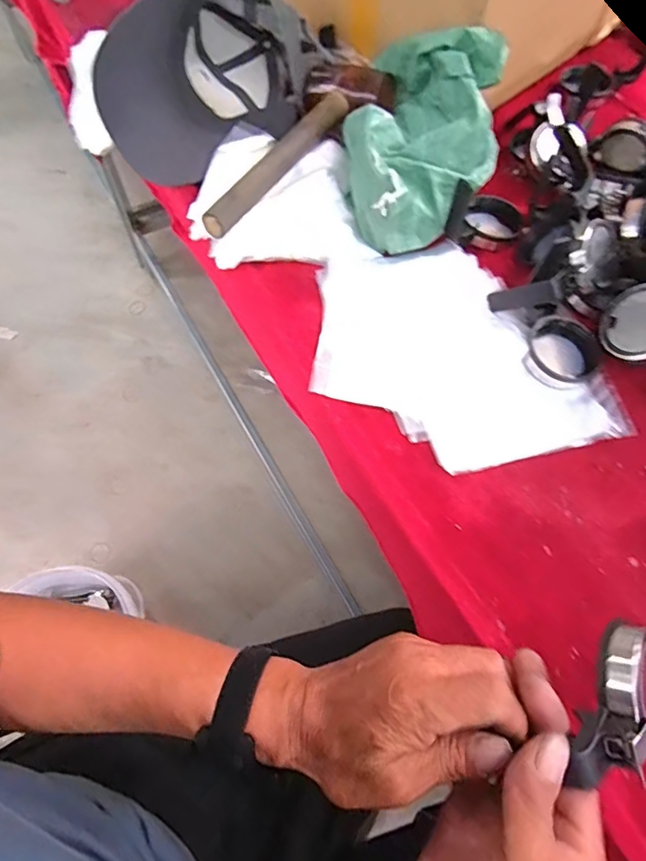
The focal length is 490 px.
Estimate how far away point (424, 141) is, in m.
0.443
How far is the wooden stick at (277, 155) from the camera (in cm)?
51.2
